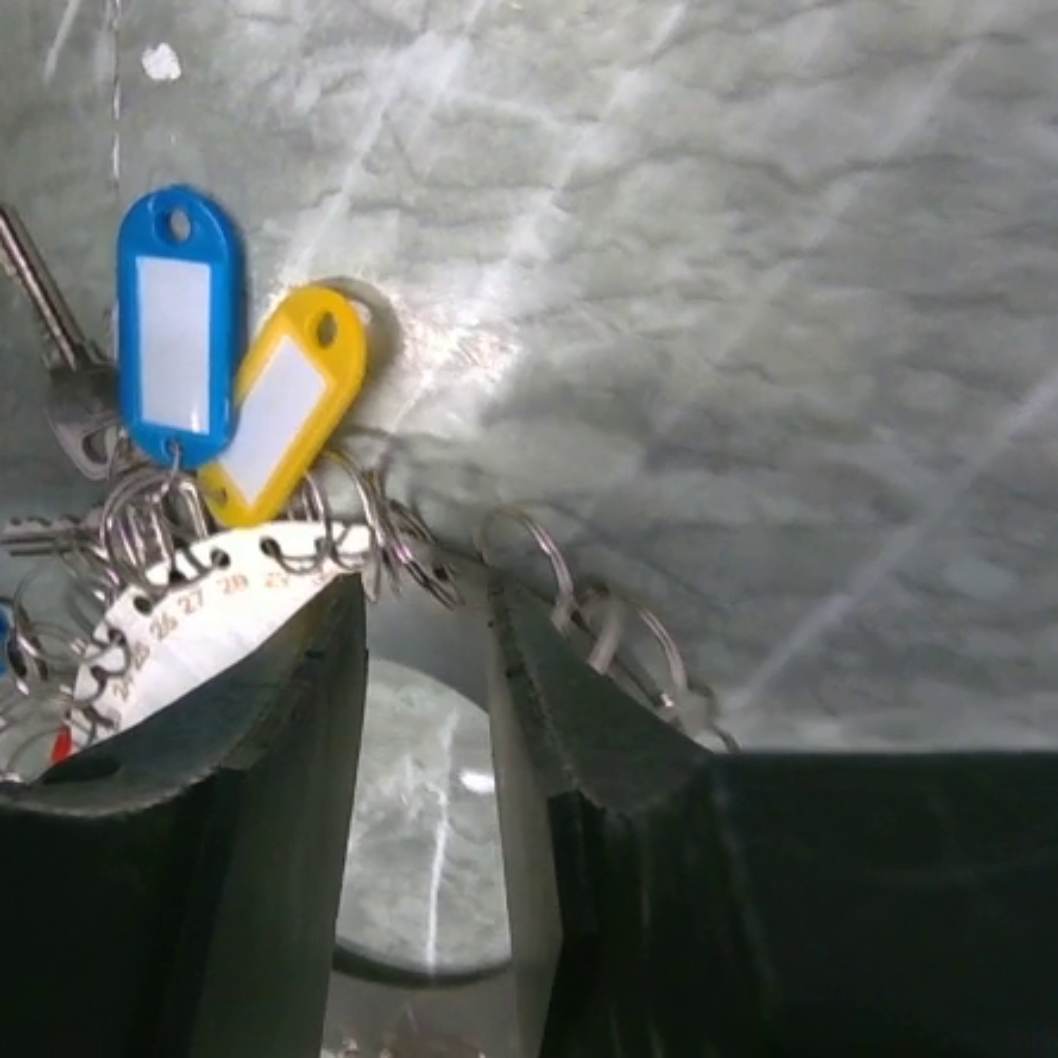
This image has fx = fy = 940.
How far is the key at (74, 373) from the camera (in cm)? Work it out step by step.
Real size ≈ 4.7 cm
Edge pixels: (30, 237), (108, 476)
Size in the image = √((108 - 30)² + (476 - 237)²) = 251 px
Distance = focal length × real size / size in the image = 940 × 4.7 / 251 = 17.6 cm
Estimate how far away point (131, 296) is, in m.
0.163
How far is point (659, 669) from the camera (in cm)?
16.5
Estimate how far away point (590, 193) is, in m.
0.138
